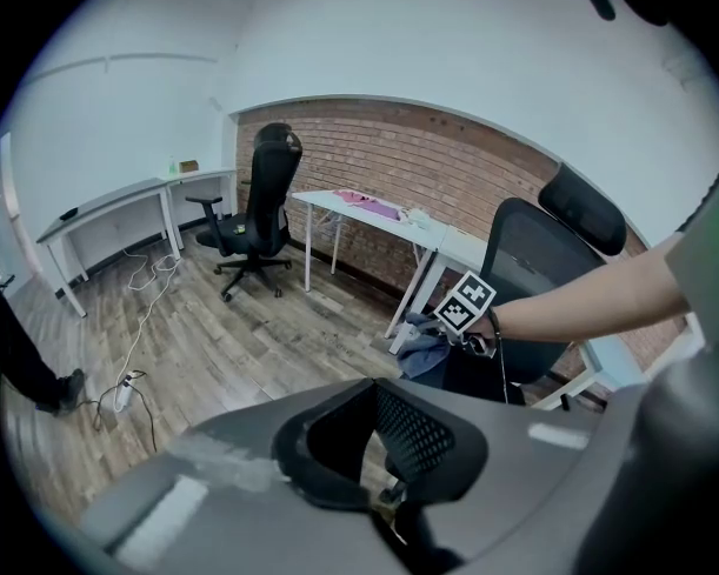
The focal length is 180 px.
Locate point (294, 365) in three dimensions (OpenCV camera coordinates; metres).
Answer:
(-0.359, 0.426, 0.905)

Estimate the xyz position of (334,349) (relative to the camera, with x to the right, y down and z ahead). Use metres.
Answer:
(-0.151, 0.378, 1.036)

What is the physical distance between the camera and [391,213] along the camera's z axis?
0.871 metres

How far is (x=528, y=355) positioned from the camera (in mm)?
434

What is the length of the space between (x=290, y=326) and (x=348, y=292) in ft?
1.855

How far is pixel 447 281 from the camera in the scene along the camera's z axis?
1246mm

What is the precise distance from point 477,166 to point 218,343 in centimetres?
186.1

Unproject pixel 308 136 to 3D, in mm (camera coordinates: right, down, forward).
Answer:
(-439, -1273, 1222)

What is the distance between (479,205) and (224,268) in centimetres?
202.4

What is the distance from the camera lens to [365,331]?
119.5 centimetres

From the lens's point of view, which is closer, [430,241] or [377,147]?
[430,241]

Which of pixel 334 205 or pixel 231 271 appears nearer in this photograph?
pixel 334 205

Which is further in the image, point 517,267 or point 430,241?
point 430,241

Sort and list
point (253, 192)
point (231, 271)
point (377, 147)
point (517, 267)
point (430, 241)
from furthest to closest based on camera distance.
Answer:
1. point (231, 271)
2. point (377, 147)
3. point (253, 192)
4. point (430, 241)
5. point (517, 267)

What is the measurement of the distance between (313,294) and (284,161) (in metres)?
0.926

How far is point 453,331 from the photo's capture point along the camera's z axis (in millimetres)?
294

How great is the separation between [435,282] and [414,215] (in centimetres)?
33.5

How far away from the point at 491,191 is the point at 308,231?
1.153 m

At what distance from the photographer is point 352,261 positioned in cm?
160.3

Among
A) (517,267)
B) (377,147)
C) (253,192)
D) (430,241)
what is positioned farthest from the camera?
(377,147)

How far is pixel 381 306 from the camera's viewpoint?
1422mm

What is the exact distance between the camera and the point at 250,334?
38.63 inches

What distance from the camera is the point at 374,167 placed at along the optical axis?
112.2cm
